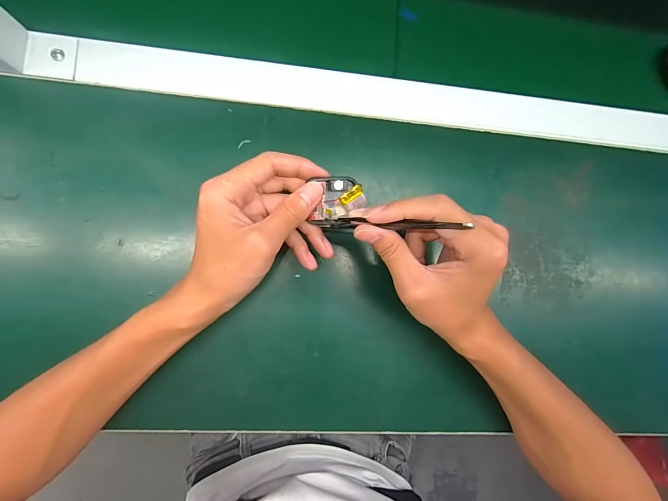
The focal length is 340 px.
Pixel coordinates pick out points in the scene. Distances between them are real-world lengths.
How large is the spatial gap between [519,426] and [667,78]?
40.4cm

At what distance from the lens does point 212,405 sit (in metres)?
0.305

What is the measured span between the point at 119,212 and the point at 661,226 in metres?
0.551

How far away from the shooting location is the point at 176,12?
760 millimetres

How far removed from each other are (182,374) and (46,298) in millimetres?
134

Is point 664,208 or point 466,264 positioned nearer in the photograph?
point 466,264

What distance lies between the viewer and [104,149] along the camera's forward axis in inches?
12.10

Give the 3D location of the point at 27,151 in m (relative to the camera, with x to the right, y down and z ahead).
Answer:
(-0.267, -0.086, 0.299)

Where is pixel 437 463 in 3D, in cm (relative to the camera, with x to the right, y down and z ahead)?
(31.9, 65.8, 105.8)

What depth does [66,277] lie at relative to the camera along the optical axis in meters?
0.298

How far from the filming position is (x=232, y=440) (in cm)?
47.5

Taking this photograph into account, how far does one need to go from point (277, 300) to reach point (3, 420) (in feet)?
0.685

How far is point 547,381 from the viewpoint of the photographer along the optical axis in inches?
11.25

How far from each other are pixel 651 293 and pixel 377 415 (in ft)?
1.058

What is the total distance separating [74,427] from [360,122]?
0.342 m

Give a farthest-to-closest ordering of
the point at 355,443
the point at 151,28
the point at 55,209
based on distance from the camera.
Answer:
the point at 151,28, the point at 355,443, the point at 55,209

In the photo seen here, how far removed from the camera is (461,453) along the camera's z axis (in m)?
1.077

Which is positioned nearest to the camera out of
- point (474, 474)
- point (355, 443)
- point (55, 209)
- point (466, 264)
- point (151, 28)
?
point (466, 264)

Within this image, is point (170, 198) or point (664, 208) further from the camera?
point (664, 208)

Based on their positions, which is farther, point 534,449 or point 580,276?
point 580,276

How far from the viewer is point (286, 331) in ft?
1.037

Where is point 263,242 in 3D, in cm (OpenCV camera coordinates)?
(-4.8, -0.6, 23.6)

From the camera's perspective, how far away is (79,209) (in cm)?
29.9
